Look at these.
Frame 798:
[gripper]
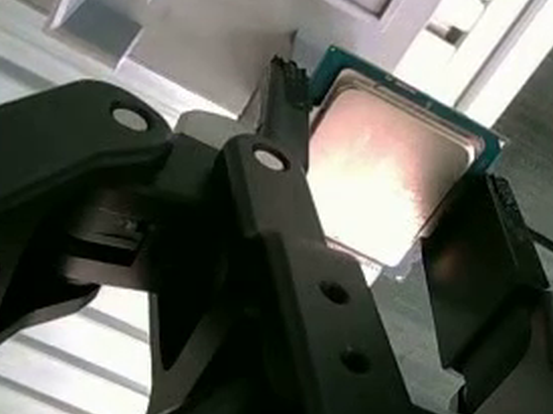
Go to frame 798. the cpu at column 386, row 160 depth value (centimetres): 14.9
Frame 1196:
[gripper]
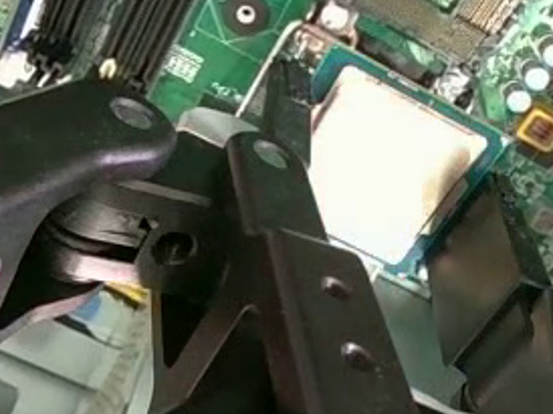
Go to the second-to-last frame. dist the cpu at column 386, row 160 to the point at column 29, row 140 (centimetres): 7.3
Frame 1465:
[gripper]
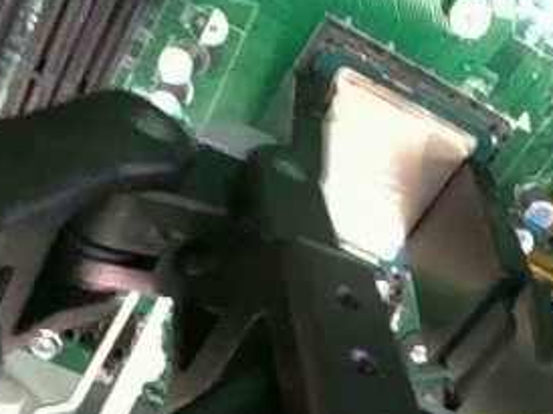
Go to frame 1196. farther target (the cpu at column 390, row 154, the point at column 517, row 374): cpu at column 390, row 154
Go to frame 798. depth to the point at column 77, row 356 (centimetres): 48.2
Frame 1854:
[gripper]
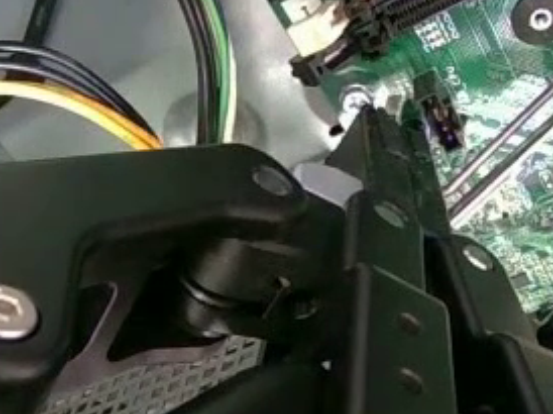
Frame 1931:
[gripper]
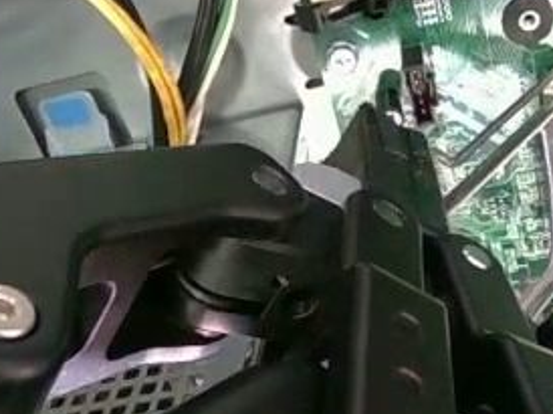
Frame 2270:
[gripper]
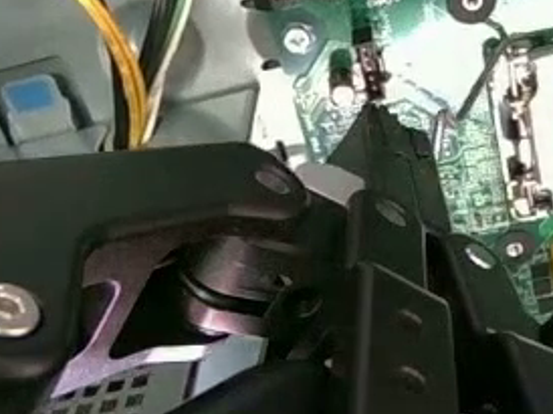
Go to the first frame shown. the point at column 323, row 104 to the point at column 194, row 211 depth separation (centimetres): 3.5
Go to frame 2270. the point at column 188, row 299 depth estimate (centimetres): 11.5
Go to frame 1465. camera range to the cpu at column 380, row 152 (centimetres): 14.9
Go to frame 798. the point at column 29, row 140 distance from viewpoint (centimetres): 9.6
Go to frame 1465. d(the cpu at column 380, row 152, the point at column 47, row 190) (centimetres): 7.4
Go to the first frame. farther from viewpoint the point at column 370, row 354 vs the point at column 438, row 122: point at column 438, row 122
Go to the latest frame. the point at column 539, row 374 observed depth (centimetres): 9.6
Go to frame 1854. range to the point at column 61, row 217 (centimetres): 9.0
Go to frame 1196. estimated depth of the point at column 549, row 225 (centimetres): 22.8
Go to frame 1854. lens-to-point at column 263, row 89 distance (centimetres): 19.4
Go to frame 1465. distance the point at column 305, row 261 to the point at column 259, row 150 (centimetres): 3.0
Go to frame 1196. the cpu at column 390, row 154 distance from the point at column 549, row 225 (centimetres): 9.8
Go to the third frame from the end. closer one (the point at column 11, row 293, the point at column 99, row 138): point at column 11, row 293
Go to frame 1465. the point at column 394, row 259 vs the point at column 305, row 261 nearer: point at column 305, row 261
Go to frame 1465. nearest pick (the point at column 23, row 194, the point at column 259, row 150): point at column 23, row 194
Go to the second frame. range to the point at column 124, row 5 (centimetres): 20.4
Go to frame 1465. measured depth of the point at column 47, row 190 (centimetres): 9.1
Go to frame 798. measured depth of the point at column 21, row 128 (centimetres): 9.8
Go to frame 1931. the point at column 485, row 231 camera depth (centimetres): 21.3
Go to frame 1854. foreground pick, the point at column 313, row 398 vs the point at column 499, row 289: point at column 313, row 398
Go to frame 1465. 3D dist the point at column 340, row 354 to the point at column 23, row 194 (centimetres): 3.8
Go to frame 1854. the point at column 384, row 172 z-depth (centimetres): 13.8
